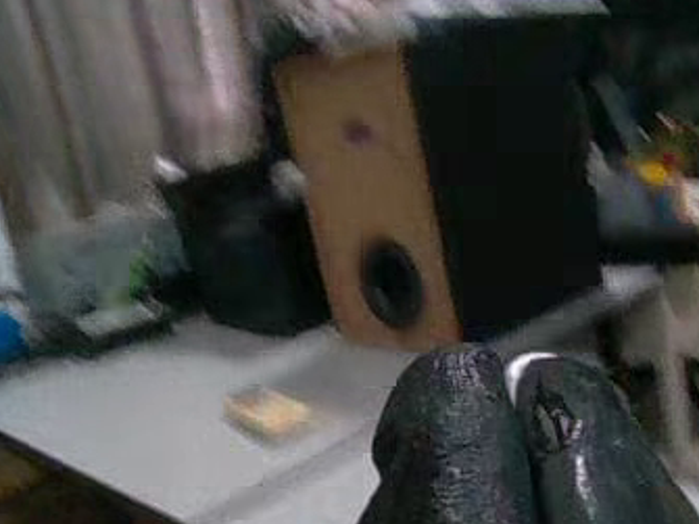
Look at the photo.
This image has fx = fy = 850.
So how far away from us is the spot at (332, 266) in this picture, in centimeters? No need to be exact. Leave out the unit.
100

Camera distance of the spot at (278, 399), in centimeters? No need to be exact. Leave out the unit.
83

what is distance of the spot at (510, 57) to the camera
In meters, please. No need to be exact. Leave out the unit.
0.89

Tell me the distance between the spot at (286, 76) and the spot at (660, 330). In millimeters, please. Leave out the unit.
545

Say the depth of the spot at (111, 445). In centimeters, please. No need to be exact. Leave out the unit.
84

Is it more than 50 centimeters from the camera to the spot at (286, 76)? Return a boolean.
true

